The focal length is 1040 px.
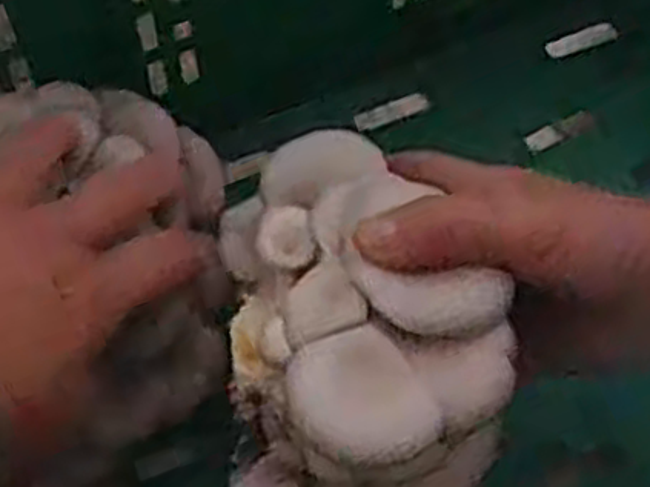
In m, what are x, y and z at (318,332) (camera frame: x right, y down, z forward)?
(-0.002, 0.027, 0.321)

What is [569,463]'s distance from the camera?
0.464m

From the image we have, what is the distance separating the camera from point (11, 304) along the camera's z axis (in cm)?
31.1

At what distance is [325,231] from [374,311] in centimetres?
3.7

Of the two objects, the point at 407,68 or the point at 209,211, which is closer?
the point at 209,211

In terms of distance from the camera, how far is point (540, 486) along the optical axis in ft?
1.534

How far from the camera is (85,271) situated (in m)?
0.335

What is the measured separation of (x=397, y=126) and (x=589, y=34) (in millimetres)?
114

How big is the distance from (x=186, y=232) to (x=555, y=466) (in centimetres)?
19.9

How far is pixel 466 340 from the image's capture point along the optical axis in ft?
1.064

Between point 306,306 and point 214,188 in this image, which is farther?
point 214,188

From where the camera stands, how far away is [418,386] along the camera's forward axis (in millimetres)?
317

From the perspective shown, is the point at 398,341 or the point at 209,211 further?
the point at 209,211

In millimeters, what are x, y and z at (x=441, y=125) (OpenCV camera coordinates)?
(61, -62, 548)

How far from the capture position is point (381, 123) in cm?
54.6

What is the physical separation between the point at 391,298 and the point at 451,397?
35 mm

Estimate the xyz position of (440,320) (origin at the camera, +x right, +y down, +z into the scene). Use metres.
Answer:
(0.036, 0.024, 0.323)

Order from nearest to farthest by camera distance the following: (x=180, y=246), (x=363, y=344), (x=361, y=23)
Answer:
(x=363, y=344)
(x=180, y=246)
(x=361, y=23)

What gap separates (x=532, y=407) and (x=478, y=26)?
0.209m

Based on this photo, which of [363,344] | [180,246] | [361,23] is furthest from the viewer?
[361,23]

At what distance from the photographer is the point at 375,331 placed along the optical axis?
32.2 cm

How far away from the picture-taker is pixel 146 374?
39.2 centimetres

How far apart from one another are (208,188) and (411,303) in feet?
0.394
